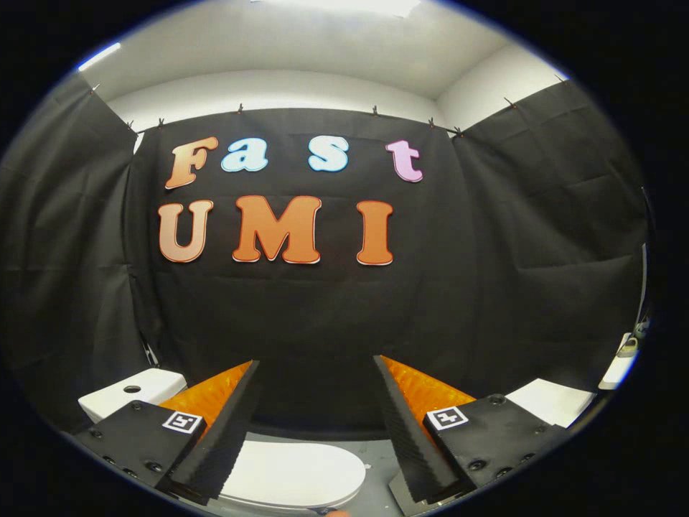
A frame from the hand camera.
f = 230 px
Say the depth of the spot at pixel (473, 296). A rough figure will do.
around 108 cm
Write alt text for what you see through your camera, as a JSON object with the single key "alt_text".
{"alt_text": "Fisheye view of a two-fingered gripper in front of black cloth with colourful letters on it"}
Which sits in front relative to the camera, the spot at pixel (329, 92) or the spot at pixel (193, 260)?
the spot at pixel (193, 260)
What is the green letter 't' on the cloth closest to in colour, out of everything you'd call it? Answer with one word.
Pink
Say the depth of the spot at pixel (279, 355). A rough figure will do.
around 93 cm
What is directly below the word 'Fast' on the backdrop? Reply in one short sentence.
The letters 'UMI' are directly below the word 'Fast'.
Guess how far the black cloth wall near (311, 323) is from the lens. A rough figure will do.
around 96 cm
